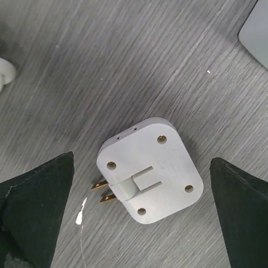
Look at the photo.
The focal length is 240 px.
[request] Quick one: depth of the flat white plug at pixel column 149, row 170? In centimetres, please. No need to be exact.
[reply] 16 cm
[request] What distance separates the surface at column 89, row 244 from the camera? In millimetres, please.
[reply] 198 mm
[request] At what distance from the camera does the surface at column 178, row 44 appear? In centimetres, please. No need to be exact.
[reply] 15 cm
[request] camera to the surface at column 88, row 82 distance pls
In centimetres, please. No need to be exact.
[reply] 15 cm
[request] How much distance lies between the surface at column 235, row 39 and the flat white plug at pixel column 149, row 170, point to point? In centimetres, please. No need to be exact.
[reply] 10 cm
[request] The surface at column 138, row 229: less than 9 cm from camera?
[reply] No
